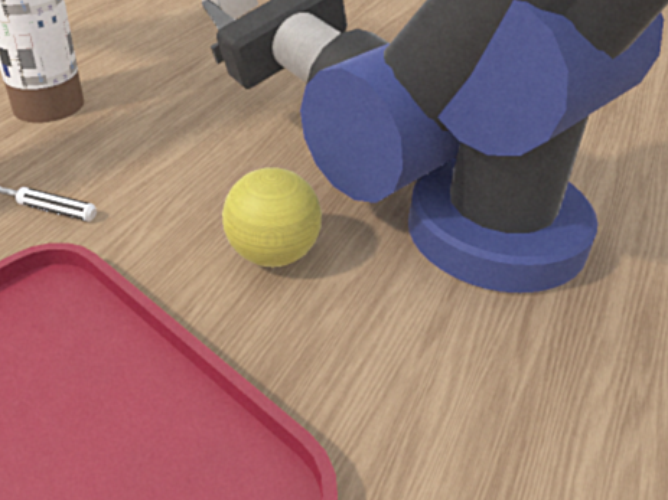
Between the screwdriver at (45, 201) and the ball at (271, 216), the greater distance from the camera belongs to the screwdriver.
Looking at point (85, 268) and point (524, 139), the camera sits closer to point (524, 139).
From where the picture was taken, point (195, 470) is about 37.2 centimeters away.
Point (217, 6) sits 63.7 centimeters from the camera.
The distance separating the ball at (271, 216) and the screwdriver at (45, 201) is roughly 21.3 centimeters.
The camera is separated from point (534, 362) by 45.1 centimeters.
